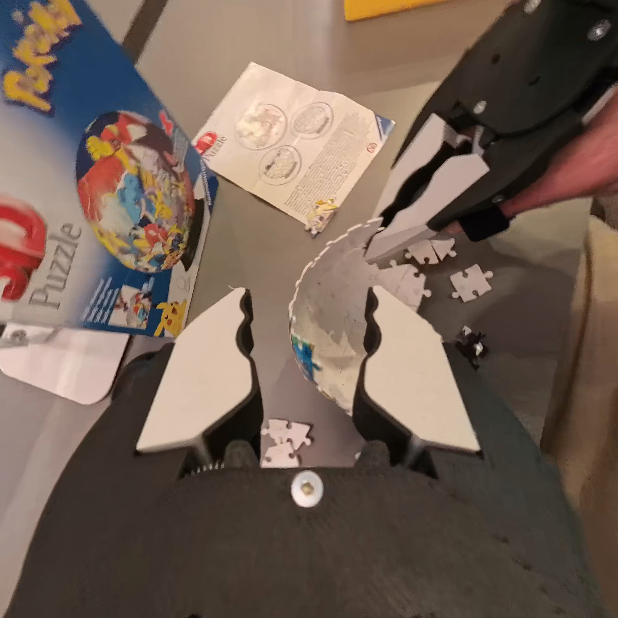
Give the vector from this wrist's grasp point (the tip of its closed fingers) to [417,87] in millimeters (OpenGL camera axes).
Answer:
(120, 236, -145)

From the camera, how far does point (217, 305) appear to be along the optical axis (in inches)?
4.28

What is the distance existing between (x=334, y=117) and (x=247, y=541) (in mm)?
364

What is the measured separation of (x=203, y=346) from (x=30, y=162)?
0.153m

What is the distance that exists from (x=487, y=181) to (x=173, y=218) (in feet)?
0.811

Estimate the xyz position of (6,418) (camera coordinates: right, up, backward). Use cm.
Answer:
(-34.7, -12.6, -29.8)

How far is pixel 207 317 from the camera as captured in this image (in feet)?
0.334

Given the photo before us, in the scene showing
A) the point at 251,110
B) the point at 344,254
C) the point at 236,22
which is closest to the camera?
the point at 344,254

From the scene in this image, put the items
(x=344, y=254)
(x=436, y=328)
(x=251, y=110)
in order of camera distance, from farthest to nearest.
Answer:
(x=251, y=110) > (x=436, y=328) > (x=344, y=254)

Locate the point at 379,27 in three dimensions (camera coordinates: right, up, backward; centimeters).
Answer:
(8.5, 33.7, -31.0)

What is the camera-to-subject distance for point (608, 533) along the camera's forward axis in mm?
198

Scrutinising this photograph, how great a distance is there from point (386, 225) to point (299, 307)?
0.312 feet

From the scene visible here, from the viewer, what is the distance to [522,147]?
124 mm

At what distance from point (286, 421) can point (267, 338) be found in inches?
3.22

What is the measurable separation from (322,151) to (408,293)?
18.8cm

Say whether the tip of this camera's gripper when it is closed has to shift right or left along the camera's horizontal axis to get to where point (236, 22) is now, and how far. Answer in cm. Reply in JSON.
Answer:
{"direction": "left", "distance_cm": 9.8}

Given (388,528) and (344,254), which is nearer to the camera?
(388,528)

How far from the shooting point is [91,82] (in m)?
0.162

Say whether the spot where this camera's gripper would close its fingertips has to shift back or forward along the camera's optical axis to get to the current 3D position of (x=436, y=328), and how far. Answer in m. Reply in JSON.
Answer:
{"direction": "forward", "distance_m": 0.098}

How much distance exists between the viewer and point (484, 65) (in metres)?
0.138

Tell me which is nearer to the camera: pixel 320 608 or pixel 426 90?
pixel 320 608

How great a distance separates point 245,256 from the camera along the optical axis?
286 mm

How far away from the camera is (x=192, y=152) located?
258mm

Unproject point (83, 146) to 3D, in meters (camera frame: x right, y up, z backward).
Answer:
(-0.141, 0.101, -0.162)

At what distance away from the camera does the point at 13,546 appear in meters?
0.271

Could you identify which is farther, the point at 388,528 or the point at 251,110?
the point at 251,110

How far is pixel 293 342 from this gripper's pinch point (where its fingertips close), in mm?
40
